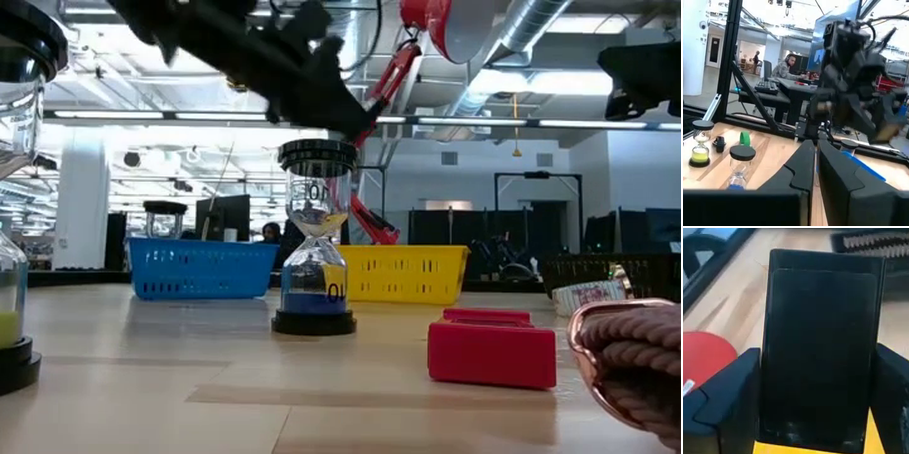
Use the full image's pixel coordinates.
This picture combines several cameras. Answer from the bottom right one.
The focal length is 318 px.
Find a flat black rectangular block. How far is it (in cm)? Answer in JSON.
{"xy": [824, 349], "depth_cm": 9.3}
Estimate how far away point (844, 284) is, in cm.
9.2
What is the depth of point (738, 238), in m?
0.562
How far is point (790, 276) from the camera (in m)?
0.094
